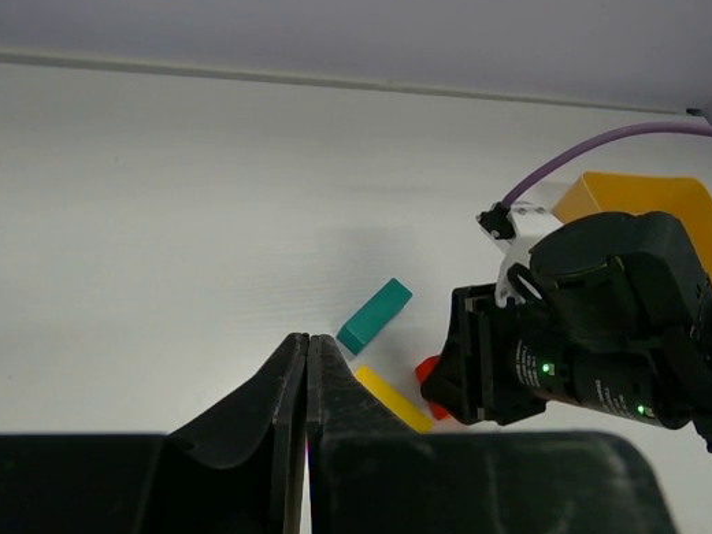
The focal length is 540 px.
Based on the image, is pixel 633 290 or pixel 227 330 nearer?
pixel 633 290

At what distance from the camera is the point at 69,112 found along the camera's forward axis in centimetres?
51.7

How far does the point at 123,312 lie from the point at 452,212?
13.86 inches

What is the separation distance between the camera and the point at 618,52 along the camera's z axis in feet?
2.519

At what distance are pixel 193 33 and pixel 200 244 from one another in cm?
28.4

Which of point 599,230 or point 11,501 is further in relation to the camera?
point 599,230

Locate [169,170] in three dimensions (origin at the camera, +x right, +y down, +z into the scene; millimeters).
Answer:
(-182, -94, 514)

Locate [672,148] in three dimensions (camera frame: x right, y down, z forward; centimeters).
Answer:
(45.8, -17.1, 79.9)

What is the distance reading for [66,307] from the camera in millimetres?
411

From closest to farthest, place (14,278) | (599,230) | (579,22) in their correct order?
(599,230)
(14,278)
(579,22)

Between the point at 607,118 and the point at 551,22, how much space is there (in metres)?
0.174

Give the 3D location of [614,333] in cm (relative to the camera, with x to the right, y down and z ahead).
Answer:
(13.2, 3.4, 27.8)

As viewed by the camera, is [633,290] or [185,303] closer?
[633,290]

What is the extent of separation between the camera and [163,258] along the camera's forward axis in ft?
1.510

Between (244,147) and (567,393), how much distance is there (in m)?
0.392

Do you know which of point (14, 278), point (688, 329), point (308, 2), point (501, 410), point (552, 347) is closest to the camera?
point (688, 329)

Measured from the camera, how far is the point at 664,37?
0.761m

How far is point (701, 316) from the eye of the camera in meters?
0.263

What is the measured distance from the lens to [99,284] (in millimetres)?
430

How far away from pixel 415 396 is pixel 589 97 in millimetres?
603

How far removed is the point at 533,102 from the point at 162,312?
2.026 feet

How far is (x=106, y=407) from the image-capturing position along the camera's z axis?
380mm

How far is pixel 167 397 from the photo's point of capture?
0.397m
